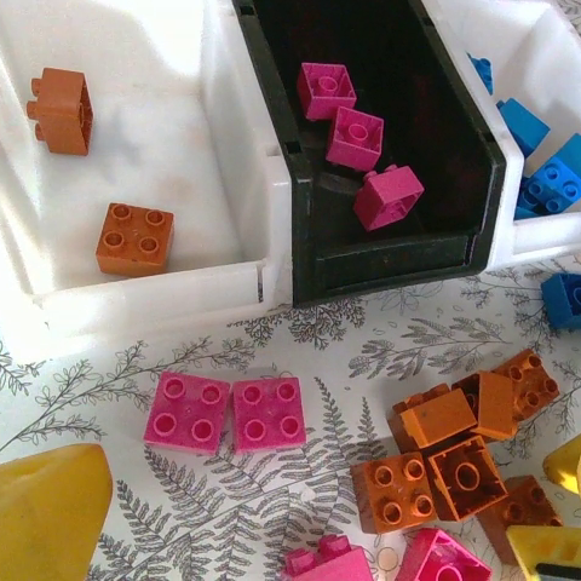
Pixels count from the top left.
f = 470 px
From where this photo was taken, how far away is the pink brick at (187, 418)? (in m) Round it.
about 0.21 m
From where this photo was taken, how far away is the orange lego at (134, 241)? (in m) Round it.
about 0.23 m
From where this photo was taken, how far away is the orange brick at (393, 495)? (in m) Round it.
about 0.22 m
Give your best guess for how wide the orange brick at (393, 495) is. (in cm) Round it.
about 4 cm
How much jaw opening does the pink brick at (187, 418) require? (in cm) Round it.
about 3 cm
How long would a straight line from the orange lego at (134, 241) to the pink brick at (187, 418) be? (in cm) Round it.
about 9 cm
